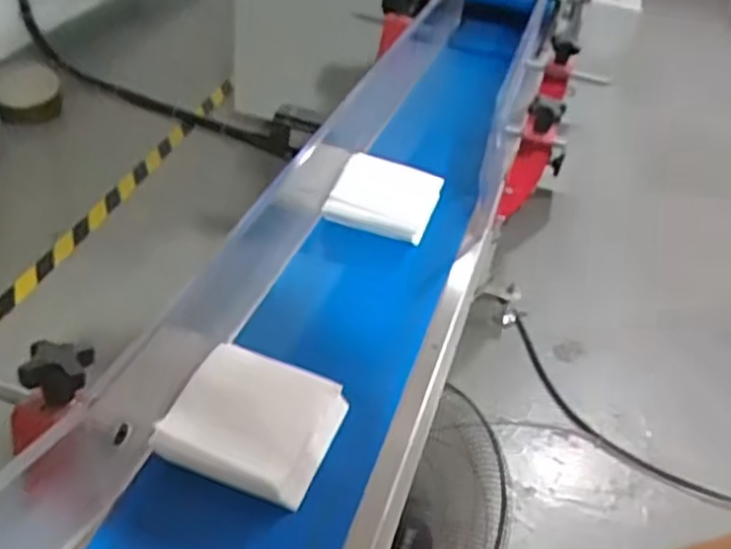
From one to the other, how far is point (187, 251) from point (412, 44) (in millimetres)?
1188

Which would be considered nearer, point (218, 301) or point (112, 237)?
point (218, 301)

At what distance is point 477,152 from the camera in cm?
100.0

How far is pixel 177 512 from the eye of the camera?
0.489m

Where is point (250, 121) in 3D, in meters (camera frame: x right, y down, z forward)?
(-0.386, -0.511, 2.456)

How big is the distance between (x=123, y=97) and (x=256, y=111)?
0.458 metres

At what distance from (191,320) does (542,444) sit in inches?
33.32

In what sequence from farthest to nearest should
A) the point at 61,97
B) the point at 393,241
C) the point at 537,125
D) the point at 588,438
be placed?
1. the point at 61,97
2. the point at 588,438
3. the point at 537,125
4. the point at 393,241

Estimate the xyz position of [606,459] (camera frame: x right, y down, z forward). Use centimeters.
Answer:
(53.7, 41.2, 161.8)

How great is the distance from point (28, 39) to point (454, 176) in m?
1.903

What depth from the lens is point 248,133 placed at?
2458 mm

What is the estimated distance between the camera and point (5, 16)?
7.519 ft

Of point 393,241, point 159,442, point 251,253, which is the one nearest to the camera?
point 159,442

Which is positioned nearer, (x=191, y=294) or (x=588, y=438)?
(x=191, y=294)

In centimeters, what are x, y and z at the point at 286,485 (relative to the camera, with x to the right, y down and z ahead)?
(-5.4, 14.4, 50.1)

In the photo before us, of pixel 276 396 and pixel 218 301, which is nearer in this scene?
pixel 276 396

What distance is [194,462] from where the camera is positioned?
0.509m

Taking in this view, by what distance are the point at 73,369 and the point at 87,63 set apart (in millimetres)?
2519

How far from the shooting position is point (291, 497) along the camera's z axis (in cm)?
50.1

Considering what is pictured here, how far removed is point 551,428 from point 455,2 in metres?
0.952

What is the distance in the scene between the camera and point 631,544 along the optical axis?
4.793ft

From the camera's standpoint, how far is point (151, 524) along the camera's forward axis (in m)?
0.475

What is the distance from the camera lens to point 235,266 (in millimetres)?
1190
